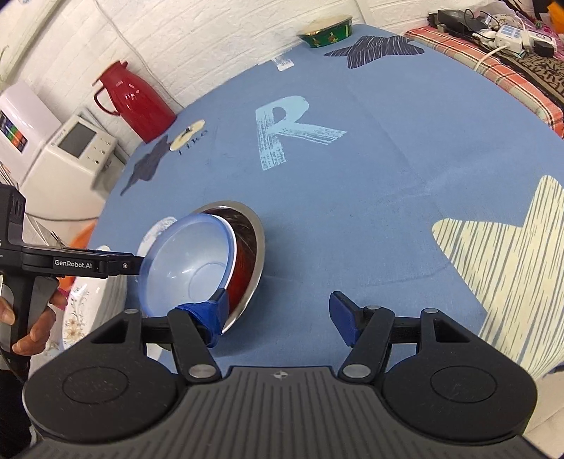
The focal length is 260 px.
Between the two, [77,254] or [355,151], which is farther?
[355,151]

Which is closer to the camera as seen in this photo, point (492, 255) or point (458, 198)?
point (492, 255)

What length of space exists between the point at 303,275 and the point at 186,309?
0.14 m

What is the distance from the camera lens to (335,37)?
539 millimetres

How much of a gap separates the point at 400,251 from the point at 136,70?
3.012 feet

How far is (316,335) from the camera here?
187 mm

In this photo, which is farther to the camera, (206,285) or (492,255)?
(206,285)

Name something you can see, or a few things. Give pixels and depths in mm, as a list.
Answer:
- steel bowl (252, 250): 200 mm
- blue bowl (187, 262): 247 mm

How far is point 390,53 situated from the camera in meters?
0.39

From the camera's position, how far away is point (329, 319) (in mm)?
190

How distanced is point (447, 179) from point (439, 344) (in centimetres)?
19.5

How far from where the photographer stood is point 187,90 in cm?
75.1

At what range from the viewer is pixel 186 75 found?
0.71 meters

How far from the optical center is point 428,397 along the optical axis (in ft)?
0.14

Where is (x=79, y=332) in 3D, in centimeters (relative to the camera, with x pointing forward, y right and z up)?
(30.5, -32.5, -16.4)

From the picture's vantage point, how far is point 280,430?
0.04m

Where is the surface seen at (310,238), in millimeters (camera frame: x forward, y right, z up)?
(241, 26, -8)

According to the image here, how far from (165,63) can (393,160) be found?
0.80m
